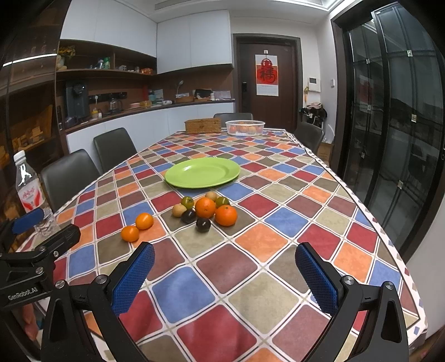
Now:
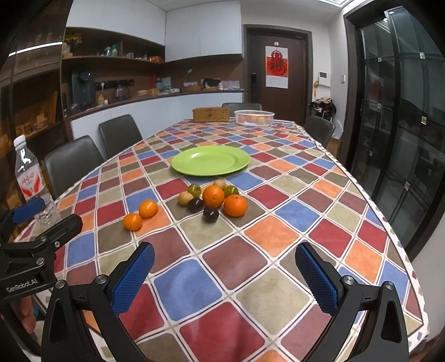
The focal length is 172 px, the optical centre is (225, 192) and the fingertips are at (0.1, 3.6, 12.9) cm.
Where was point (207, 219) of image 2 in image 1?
[199, 229]
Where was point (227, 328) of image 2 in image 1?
[221, 329]
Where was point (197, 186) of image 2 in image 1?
[190, 198]
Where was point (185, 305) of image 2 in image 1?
[182, 309]
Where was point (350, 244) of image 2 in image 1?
[339, 246]
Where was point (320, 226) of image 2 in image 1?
[309, 231]
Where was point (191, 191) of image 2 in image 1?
[184, 203]
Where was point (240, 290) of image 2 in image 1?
[231, 294]
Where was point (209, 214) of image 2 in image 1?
[201, 224]
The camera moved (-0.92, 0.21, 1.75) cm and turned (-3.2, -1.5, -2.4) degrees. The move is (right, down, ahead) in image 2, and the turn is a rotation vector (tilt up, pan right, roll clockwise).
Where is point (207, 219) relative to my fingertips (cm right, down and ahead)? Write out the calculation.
In image 1: (199, 229)
Lens distortion: small
Without the rotation = (199, 229) rotated by (3.2, 1.5, 2.4) degrees = (203, 218)
Shift in x = 203 - 207 = -4 px, too small to triangulate
Estimated depth ≈ 27.5 cm
Right of the camera = (x - centre x) × depth / focal length = (207 - 225) × 27.5 / 172 = -2.9 cm
Down from the camera = (y - centre y) × depth / focal length = (219 - 192) × 27.5 / 172 = 4.3 cm
From the fingertips = (right, down, depth) - fingertips = (-2.9, 4.3, 27.5) - (0.1, 3.6, 12.9) = (-3.0, 0.7, 14.6) cm
Between the fingers? no
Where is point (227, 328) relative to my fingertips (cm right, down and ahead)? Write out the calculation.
In image 1: (221, 329)
Lens distortion: too large to triangulate
Estimated depth ≈ 13.8 cm
Right of the camera ≈ 0.3 cm
Down from the camera ≈ 14.2 cm
From the fingertips = (right, down, depth) - fingertips = (0.3, 14.2, 13.8) - (0.1, 3.6, 12.9) = (0.2, 10.6, 0.9) cm
Between the fingers? no
